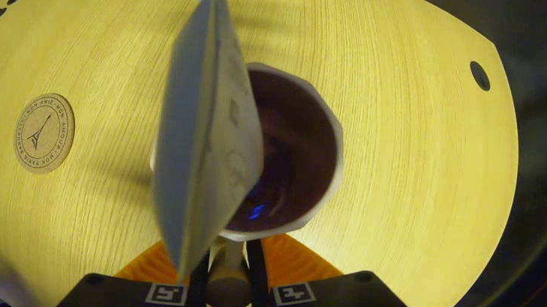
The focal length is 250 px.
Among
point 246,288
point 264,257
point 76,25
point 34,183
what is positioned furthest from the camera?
point 76,25

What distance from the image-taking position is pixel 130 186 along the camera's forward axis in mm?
170

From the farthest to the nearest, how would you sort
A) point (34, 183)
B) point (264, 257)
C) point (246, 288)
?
point (34, 183) → point (264, 257) → point (246, 288)

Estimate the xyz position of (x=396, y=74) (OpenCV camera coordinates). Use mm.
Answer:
(139, -89, 226)

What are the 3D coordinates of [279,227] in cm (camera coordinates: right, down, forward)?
(0.3, 3.3, 9.1)

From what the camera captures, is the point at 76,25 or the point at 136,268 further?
the point at 76,25

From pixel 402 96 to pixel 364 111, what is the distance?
0.186ft

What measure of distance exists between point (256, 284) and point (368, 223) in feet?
0.480

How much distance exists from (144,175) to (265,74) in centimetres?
14.0

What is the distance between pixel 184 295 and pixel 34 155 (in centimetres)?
22.3

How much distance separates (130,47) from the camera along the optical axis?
0.602 ft

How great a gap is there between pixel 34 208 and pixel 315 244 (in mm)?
269

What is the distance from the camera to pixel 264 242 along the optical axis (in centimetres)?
12.4

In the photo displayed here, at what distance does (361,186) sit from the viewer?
202mm

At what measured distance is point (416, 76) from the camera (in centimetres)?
23.1

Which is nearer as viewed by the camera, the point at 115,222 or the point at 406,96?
the point at 115,222

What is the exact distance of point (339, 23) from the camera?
0.225 metres

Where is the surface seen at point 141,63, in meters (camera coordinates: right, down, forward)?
(-0.119, -0.093, 0.184)

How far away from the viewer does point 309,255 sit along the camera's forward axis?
110 millimetres

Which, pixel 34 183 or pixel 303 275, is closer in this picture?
pixel 303 275

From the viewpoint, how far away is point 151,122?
0.180 metres

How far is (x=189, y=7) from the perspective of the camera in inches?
7.86

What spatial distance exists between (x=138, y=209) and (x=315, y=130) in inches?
6.05
